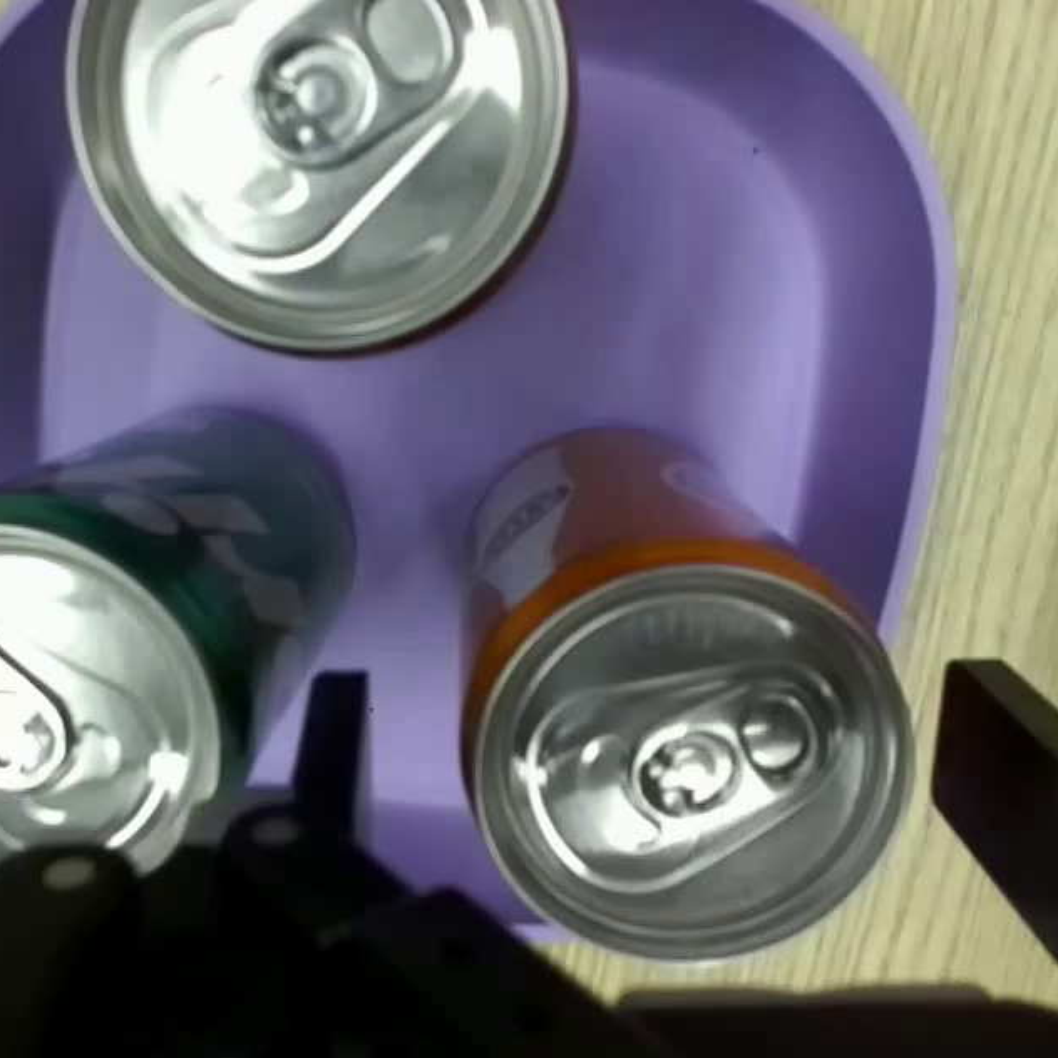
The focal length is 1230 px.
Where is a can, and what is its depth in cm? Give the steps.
Pixel: (682, 700)
Opposite edges: (497, 862), (801, 558)
Size in pixels = sqrt((801 - 497)^2 + (862 - 558)^2) = 430 px
Real size: about 5.2 cm
Distance = focal length * real size / size in pixels = 1230 * 5.2 / 430 = 14.9 cm
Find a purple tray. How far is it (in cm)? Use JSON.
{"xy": [720, 312], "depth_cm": 23.6}
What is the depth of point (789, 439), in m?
0.242
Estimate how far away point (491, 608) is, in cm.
17.2
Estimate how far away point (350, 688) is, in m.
0.152
